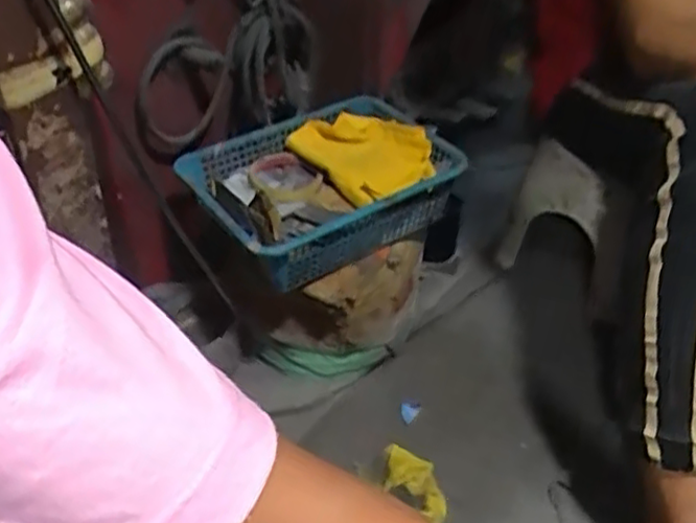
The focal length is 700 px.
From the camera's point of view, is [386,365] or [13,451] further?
[386,365]

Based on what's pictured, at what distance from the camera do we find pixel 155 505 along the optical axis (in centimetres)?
19.9

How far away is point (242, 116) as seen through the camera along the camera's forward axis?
3.202ft

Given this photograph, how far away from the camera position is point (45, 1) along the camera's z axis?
411 millimetres

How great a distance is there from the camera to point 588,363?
3.281ft

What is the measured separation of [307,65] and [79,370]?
900mm

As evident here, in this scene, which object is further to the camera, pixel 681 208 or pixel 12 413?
pixel 681 208

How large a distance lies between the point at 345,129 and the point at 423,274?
317mm

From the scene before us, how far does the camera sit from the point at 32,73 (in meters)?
0.43

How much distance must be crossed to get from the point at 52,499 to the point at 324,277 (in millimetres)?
634

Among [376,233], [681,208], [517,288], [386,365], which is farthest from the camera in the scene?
[517,288]

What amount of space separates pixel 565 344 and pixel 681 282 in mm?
547

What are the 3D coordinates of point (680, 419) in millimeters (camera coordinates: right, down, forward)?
(291, 138, 614)

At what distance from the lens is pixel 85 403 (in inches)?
7.49

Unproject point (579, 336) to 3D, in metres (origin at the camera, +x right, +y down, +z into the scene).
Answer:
(0.354, 0.114, 1.076)

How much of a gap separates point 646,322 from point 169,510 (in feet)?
1.65

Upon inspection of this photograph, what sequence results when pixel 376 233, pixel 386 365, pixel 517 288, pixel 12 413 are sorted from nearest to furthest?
pixel 12 413, pixel 376 233, pixel 386 365, pixel 517 288

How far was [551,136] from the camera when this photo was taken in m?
1.08

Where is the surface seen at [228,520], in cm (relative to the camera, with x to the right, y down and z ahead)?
(-3.6, 7.7, 20.9)

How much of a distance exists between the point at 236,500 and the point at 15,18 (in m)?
0.33

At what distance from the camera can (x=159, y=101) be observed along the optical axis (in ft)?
3.03

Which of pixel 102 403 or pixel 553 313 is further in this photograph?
pixel 553 313

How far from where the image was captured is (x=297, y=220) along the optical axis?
0.85 m
